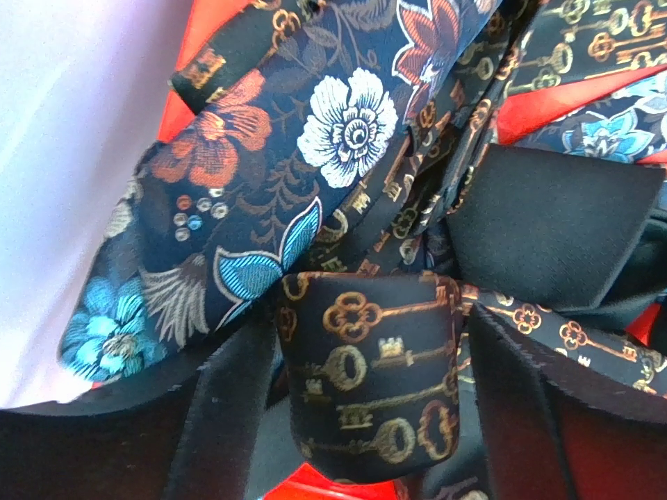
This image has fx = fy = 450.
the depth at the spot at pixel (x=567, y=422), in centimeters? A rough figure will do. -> around 7 cm
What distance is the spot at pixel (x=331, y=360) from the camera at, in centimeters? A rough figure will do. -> around 10 cm
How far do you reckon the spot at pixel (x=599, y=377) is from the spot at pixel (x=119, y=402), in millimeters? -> around 82 mm
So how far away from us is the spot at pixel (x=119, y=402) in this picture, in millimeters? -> around 69 mm
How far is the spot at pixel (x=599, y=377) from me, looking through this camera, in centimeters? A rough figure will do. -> around 8 cm
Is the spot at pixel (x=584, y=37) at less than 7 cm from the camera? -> no
